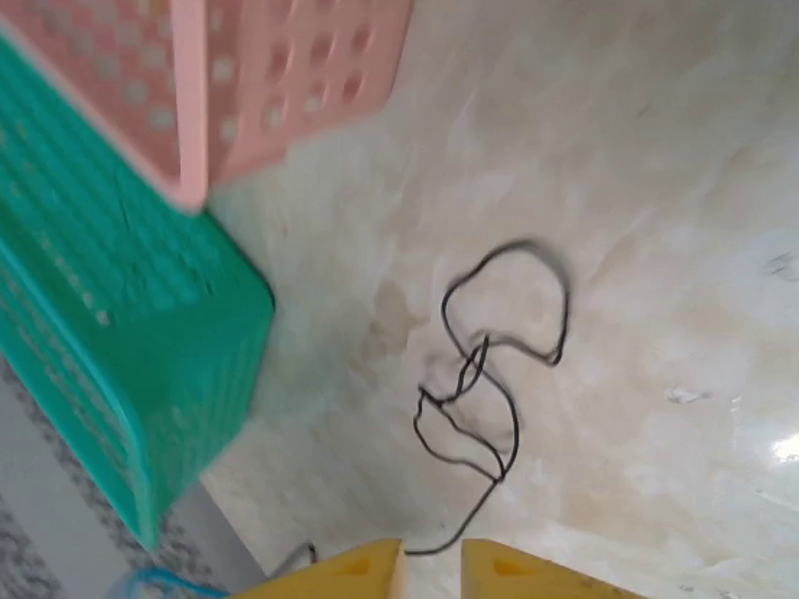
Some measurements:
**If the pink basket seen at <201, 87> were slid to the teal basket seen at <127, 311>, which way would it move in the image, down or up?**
down

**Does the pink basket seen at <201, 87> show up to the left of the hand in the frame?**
yep

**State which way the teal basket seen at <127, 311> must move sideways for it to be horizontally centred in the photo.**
right

